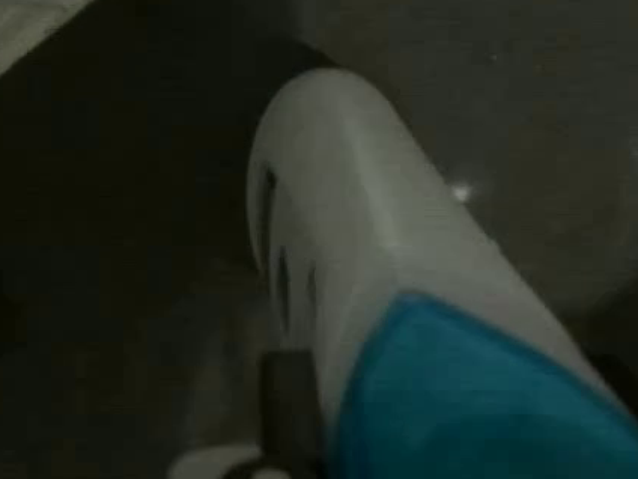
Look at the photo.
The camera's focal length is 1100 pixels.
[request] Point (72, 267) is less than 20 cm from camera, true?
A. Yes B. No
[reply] B
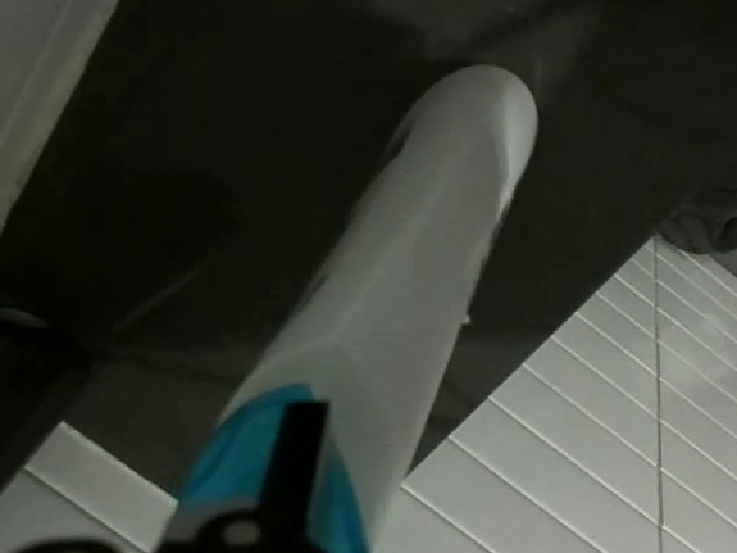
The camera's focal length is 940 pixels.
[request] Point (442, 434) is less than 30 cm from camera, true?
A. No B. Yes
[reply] A
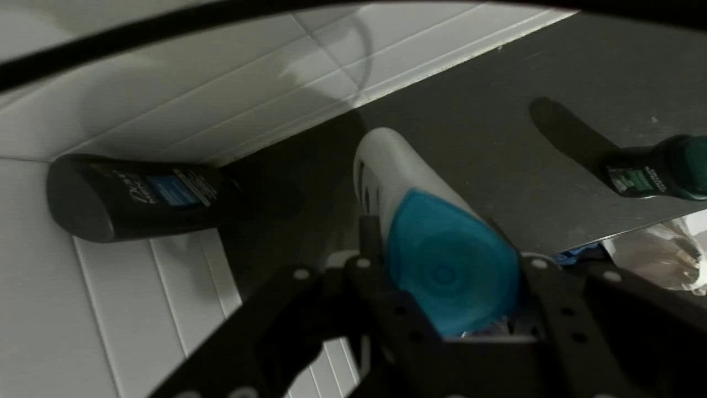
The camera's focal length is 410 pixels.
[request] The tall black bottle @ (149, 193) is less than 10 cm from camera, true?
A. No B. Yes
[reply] A
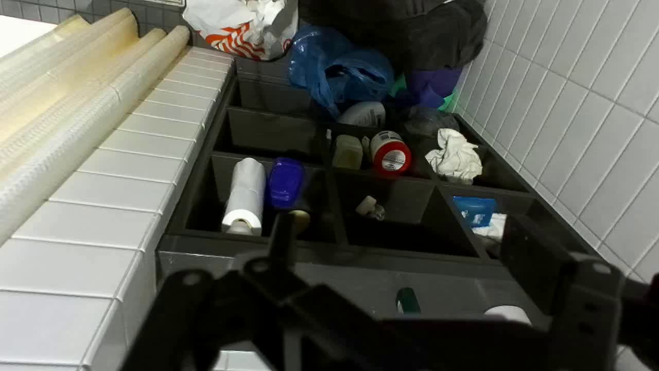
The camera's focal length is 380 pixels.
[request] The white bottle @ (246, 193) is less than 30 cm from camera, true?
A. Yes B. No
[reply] B
